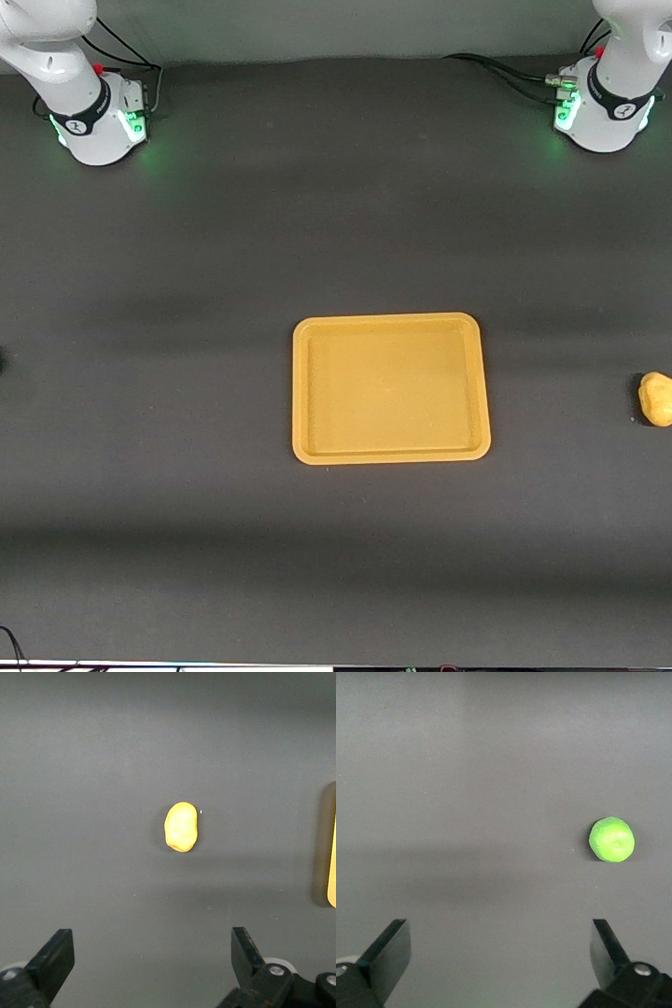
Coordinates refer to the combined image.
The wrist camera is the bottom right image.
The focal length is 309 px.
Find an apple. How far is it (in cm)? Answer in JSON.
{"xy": [612, 840], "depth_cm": 49.9}
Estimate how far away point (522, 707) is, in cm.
53.0
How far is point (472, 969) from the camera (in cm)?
63.1
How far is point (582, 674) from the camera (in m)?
0.515
